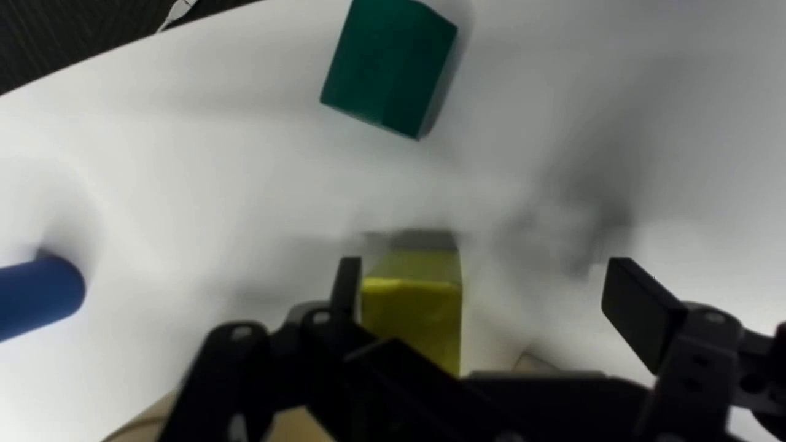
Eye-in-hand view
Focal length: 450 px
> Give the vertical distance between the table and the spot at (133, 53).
Its height is 0mm.
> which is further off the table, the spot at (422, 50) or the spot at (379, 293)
The spot at (379, 293) is higher.
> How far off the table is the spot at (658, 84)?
It's 0mm up.
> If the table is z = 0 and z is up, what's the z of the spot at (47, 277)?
It's 15mm up.
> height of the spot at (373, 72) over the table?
Its height is 32mm.
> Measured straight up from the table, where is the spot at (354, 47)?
It's 33mm up.
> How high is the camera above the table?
The camera is at 186mm.
